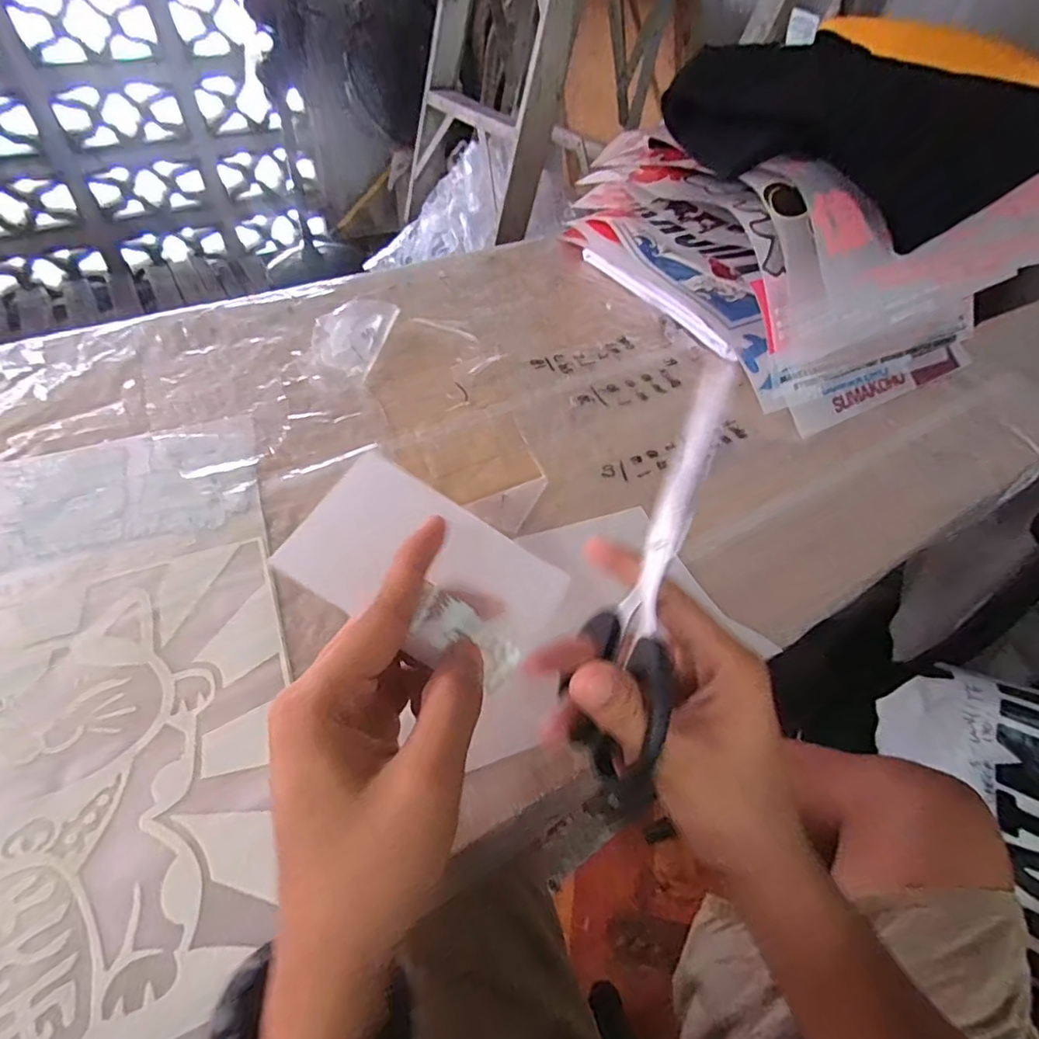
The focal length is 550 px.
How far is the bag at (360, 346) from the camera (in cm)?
52.9
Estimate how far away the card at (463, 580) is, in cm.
22.3
